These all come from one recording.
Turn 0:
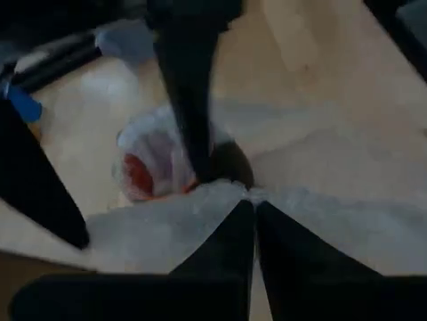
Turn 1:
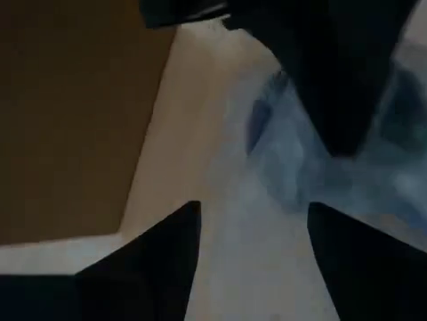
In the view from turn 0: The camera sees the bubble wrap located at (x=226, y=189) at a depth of 0.206 metres.
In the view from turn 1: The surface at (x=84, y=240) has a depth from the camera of 0.367 metres.
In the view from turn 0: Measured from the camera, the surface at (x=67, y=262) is 0.371 metres away.
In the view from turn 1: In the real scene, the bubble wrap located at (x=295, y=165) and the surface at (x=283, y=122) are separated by 0.040 metres, point to point.
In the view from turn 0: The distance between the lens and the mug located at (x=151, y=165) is 0.246 metres.
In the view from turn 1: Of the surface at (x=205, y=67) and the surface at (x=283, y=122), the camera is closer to the surface at (x=283, y=122).
